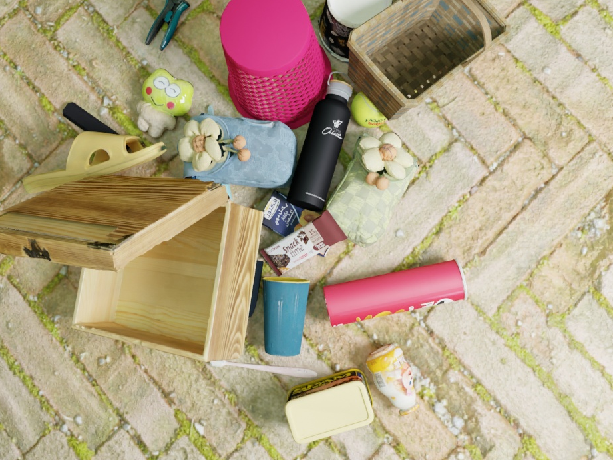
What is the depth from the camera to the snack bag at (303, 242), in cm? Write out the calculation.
Edge pixels: (269, 265), (337, 223)
True size parallel to the image plane ≈ 13.0 cm
Apparent size = sqrt((337 - 269)^2 + (265 - 223)^2) = 80 px
Focal length ≈ 610 px
Distance = focal length * true size / apparent size = 610 * 13.0 / 80 = 99.1 cm
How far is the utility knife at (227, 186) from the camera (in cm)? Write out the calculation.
Edge pixels: (210, 104), (231, 200)
True size parallel to the image plane ≈ 17.0 cm
Apparent size = sqrt((231 - 210)^2 + (200 - 104)^2) = 98 px
Distance = focal length * true size / apparent size = 610 * 17.0 / 98 = 105.8 cm
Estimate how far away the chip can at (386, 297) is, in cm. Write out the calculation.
Edge pixels: (327, 306), (464, 278)
True size parallel to the image plane ≈ 22.7 cm
Apparent size = sqrt((464 - 327)^2 + (306 - 278)^2) = 140 px
Distance = focal length * true size / apparent size = 610 * 22.7 / 140 = 98.9 cm
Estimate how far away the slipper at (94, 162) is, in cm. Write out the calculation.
Edge pixels: (22, 179), (164, 143)
True size parallel to the image plane ≈ 24.4 cm
Apparent size = sqrt((164 - 22)^2 + (179 - 143)^2) = 146 px
Distance = focal length * true size / apparent size = 610 * 24.4 / 146 = 101.9 cm
